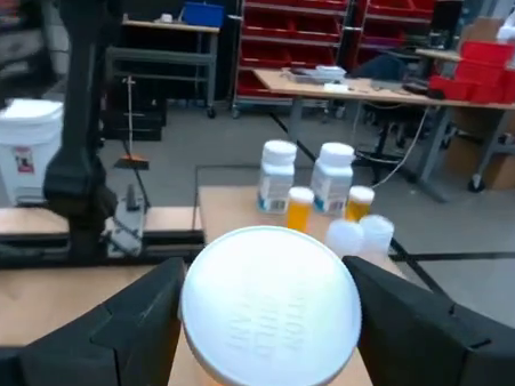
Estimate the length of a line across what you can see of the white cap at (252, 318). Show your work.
True size ≈ 4.4 cm
Edge pixels: (180, 318), (361, 318)
Size in pixels = 361 - 180 = 181 px
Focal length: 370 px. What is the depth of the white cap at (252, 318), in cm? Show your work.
Distance from the camera = focal length · true size / size in pixels = 370 · 4.4 / 181 = 9.0 cm
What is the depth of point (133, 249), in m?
0.586
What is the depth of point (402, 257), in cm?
212.6
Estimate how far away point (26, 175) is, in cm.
220.0
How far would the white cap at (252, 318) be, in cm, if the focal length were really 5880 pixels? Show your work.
Distance from the camera = focal length · true size / size in pixels = 5880 · 4.4 / 181 = 142.9 cm
